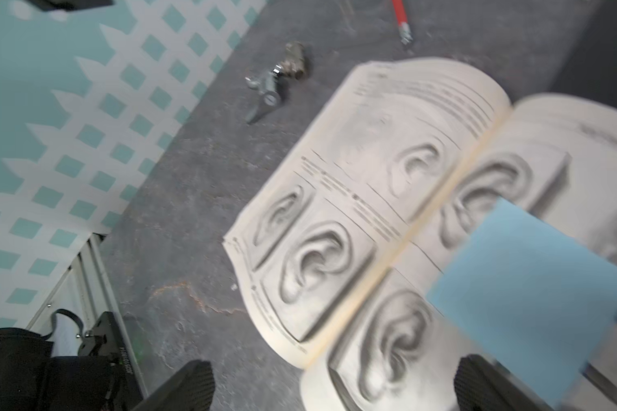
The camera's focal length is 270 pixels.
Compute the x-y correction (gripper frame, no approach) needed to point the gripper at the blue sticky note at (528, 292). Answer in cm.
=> right by 11.7 centimetres, down by 2.0 centimetres
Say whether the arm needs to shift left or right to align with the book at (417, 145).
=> right
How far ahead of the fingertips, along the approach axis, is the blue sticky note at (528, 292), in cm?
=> 7.0 centimetres
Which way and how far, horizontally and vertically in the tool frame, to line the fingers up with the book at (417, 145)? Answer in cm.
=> right by 6.4 centimetres, up by 4.4 centimetres
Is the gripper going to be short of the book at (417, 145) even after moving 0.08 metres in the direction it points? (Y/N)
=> Y
